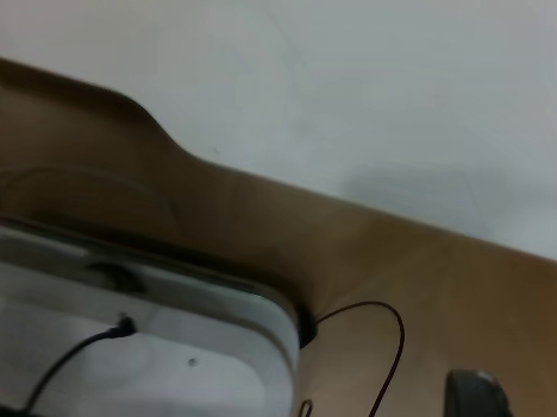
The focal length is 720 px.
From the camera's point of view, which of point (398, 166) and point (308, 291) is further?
point (308, 291)

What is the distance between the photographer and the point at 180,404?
29.88 inches

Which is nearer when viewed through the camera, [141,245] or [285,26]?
[285,26]

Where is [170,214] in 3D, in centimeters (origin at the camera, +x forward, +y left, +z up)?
(134.0, 19.8, -1.1)

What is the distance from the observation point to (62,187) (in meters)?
1.356

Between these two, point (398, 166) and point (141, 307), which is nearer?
point (398, 166)

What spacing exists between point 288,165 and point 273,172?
1.0 centimetres

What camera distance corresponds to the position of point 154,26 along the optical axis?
0.439 meters

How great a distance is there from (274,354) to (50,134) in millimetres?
749

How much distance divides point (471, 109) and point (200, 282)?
0.586m

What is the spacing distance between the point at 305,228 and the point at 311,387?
301 mm

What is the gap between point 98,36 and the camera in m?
0.441

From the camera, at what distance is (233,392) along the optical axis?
755mm

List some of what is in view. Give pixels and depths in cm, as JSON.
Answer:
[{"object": "grey-white equipment box", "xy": [111, 349], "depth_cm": 75.8}, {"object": "brown floor", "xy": [502, 288], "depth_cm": 129.0}]

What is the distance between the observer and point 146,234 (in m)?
1.349

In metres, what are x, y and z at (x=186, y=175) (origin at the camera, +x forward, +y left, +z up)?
(1.329, 0.168, 0.061)

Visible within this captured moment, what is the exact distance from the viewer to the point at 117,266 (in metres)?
0.946

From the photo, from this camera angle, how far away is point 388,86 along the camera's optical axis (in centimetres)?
43.2
